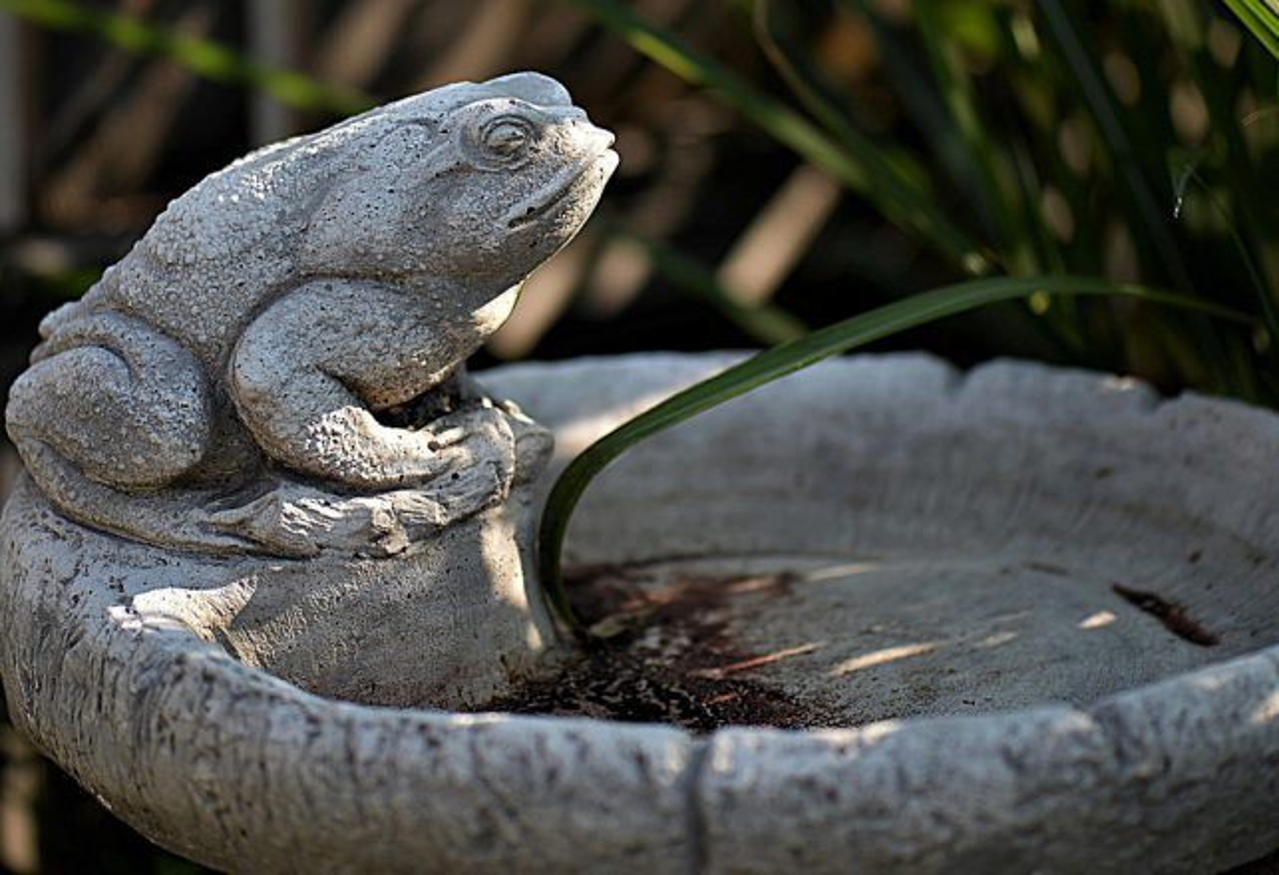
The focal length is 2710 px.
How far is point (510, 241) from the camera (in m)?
0.699
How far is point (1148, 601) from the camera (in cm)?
77.9
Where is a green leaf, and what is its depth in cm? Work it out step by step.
Location: (782, 366)
Edge pixels: (544, 510), (1224, 307)
Span in pixels = sqrt((1224 - 544)^2 + (510 - 307)^2) = 710 px
Actual span ≈ 19.0 cm
Depth = focal length * actual span / span in pixels = 2710 * 19.0 / 710 = 72.5 cm
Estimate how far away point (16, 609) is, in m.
0.692
